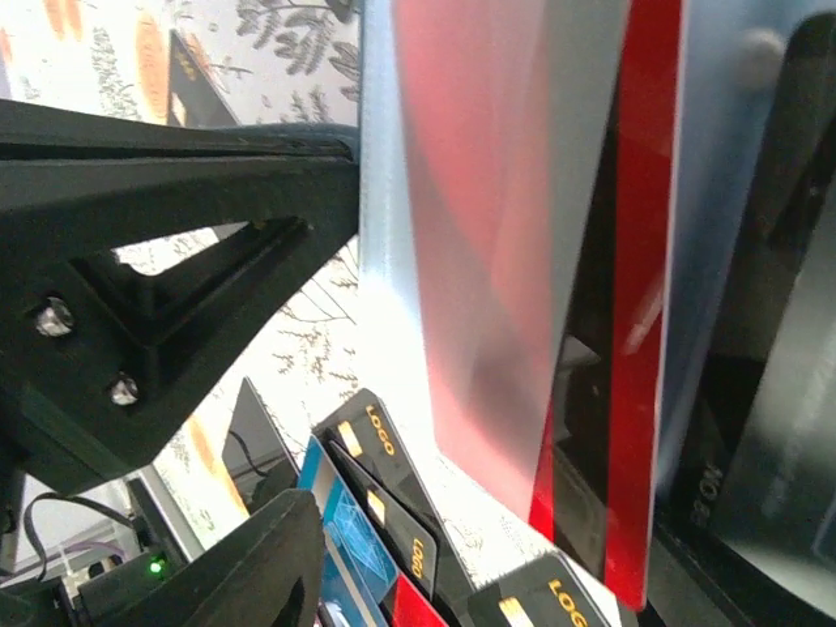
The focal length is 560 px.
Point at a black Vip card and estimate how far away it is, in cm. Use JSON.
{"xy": [408, 538], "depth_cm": 16.4}
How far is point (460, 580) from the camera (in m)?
0.151
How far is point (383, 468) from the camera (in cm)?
16.5
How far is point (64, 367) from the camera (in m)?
0.099
